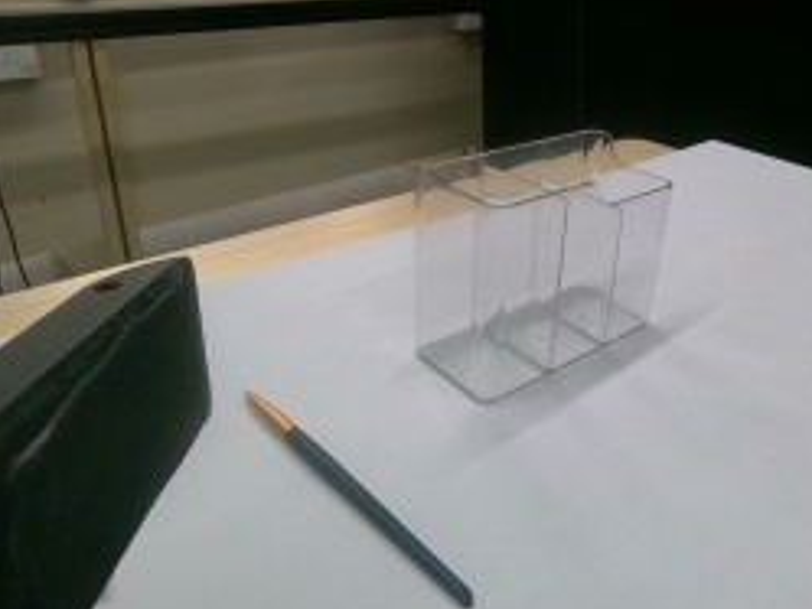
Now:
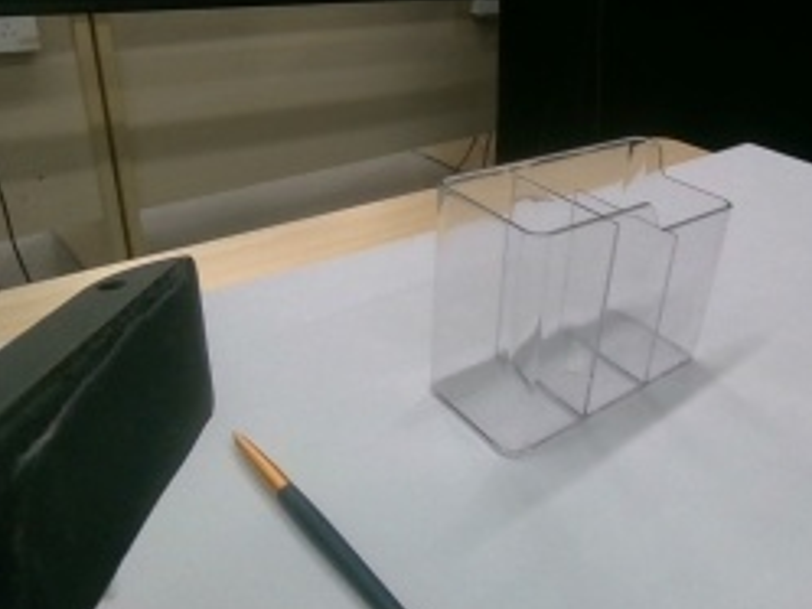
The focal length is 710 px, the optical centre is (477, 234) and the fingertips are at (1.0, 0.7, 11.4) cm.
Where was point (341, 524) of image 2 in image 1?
[340, 457]
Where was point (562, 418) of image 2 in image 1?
[530, 373]
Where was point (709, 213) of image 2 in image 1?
[652, 191]
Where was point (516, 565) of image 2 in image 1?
[489, 486]
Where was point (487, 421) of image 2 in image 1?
[465, 377]
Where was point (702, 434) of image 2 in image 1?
[655, 384]
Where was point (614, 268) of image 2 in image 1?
[567, 241]
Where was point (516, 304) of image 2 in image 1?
[487, 277]
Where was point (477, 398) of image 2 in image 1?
[456, 360]
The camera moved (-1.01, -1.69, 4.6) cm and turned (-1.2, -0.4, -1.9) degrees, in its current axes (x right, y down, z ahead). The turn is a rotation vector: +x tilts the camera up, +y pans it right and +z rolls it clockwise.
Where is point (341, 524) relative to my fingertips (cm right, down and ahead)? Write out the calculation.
In image 1: (340, 457)
Lens distortion: small
Without the rotation = (340, 457) rotated by (1.2, 0.4, 1.9) degrees = (339, 436)
Shift in y = 436 - 524 = -88 px
Pixels from centre = 436 - 234 = 202 px
Depth = (focal length × move down - pixels from centre × move ahead) / shift = (710 × (-1.69) - 202 × 4.6) / (-88) = (-1199.9 - 929.2) / (-88) = -2129.1 / (-88) = 24.2 cm
Right of the camera = (x - centre x) × depth / focal length = (341 - 477) × 24.2 / 710 = -4.6 cm
Down from the camera = (y - centre y) × depth / focal length = (524 - 234) × 24.2 / 710 = 9.9 cm
Offset = (right, down, depth) - fingertips = (-4.6, 9.9, 24.2) - (1.0, 0.7, 11.4) = (-5.6, 9.2, 12.8) cm
If I closed now, would that point be between the fingertips? no
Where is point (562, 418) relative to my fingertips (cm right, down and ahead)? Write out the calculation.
In image 1: (530, 373)
Lens distortion: small
Without the rotation = (530, 373) rotated by (1.2, 0.4, 1.9) degrees = (530, 359)
Shift in y = 359 - 418 = -59 px
Pixels from centre = 359 - 234 = 125 px
Depth = (focal length × move down - pixels from centre × move ahead) / shift = (710 × (-1.69) - 125 × 4.6) / (-59) = (-1199.9 - 575) / (-59) = -1774.9 / (-59) = 30.1 cm
Right of the camera = (x - centre x) × depth / focal length = (562 - 477) × 30.1 / 710 = 3.6 cm
Down from the camera = (y - centre y) × depth / focal length = (418 - 234) × 30.1 / 710 = 7.8 cm
Offset = (right, down, depth) - fingertips = (3.6, 7.8, 30.1) - (1.0, 0.7, 11.4) = (2.6, 7.1, 18.7) cm
If I closed now, would that point be between the fingertips? no
